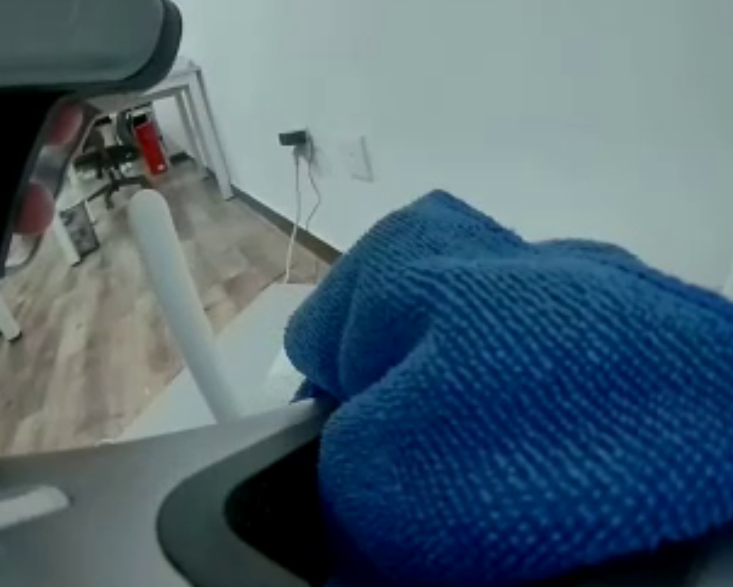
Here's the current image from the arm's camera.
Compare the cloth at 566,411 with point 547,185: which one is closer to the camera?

cloth at 566,411

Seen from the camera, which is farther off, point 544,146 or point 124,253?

point 124,253

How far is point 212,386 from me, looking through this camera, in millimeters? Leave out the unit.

150

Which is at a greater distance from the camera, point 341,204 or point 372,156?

point 341,204

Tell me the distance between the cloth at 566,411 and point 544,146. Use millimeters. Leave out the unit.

393

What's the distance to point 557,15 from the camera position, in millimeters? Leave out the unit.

264

